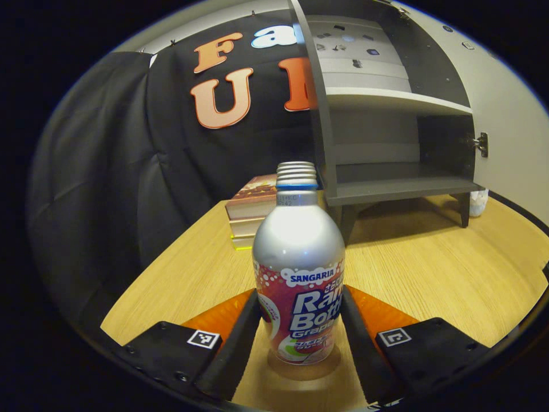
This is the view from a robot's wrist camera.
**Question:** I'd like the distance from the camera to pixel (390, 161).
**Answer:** 0.53m.

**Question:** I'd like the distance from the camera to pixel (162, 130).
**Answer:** 0.79m.

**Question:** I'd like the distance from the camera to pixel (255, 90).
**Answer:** 0.68m.

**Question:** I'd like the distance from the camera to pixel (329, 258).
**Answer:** 0.10m.

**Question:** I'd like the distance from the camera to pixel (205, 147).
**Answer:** 0.84m.

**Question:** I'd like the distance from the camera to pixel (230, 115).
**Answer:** 0.75m.

